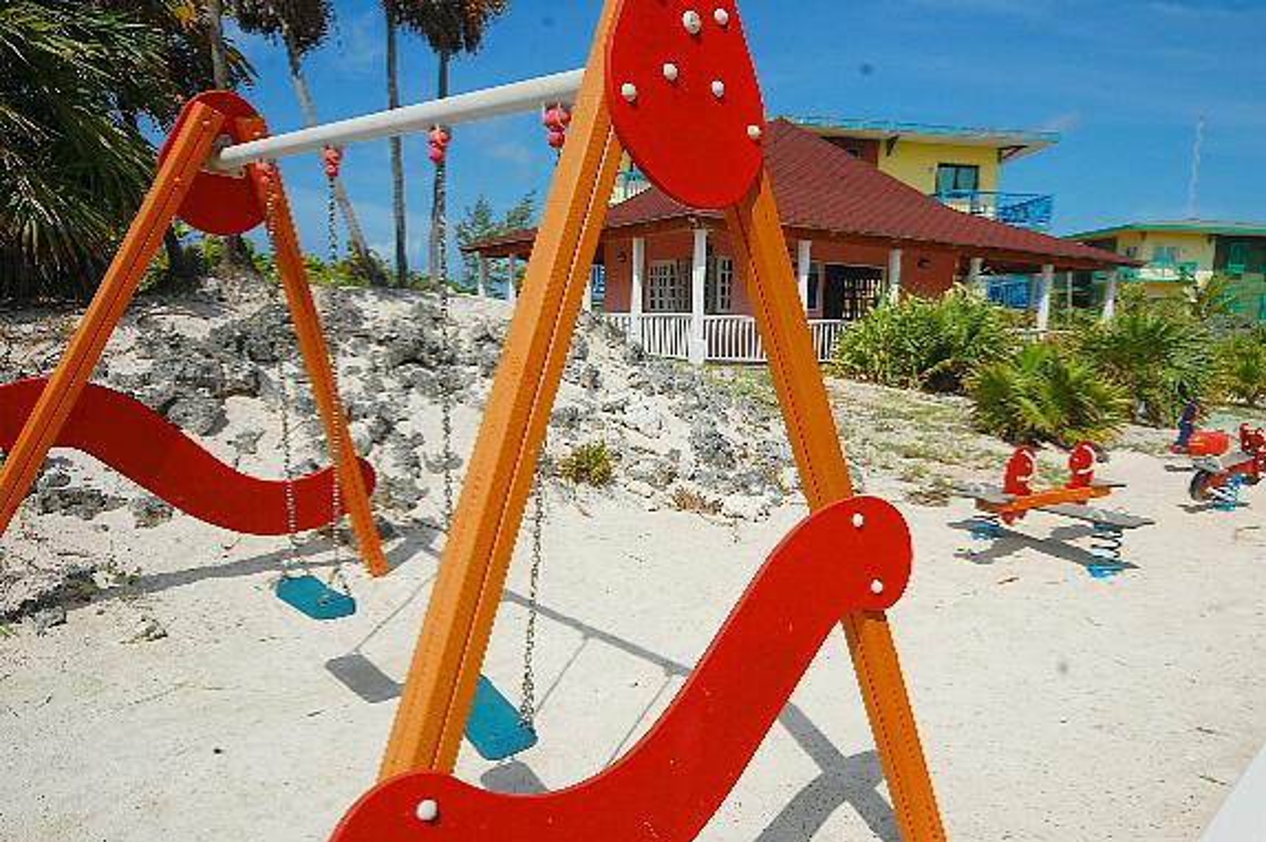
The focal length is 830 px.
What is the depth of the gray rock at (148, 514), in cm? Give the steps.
Opposite edges: (130, 512), (173, 512)
Physical size ≈ 26.6 cm
Size in the image = 173 − 130 = 43 px
Depth = focal length × physical size / size in the image = 830 × 26.6 / 43 = 513.4 cm
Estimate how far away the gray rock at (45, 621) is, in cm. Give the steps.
Opposite edges: (31, 625), (66, 612)
Physical size ≈ 17.7 cm
Size in the image = √((66 − 31)² + (625 − 612)²) = 37 px
Depth = focal length × physical size / size in the image = 830 × 17.7 / 37 = 397.1 cm
